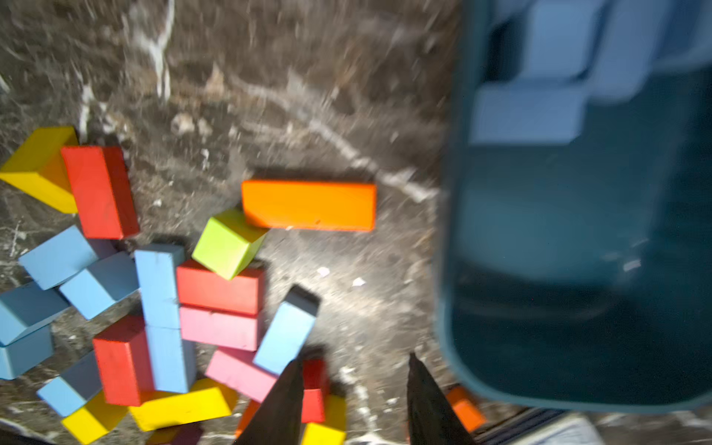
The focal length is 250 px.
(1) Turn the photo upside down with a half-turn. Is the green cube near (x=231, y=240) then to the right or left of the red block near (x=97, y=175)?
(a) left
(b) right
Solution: (a) left
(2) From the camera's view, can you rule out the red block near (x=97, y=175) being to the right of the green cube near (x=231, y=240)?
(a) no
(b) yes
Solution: (b) yes
